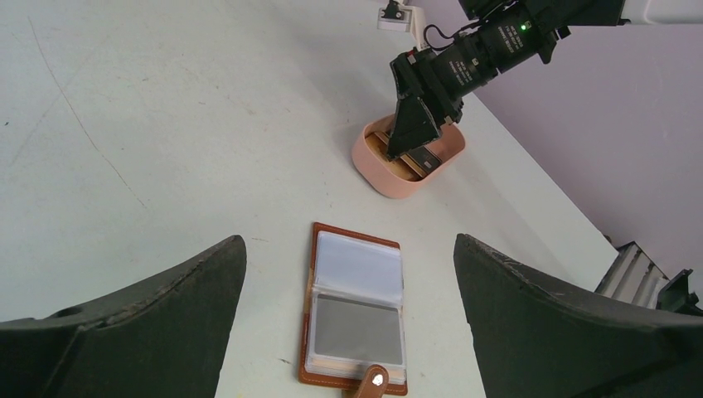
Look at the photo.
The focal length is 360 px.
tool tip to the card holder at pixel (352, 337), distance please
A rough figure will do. My estimate: 20 cm.
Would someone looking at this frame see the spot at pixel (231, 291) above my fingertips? No.
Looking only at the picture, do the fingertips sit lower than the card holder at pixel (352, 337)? No.
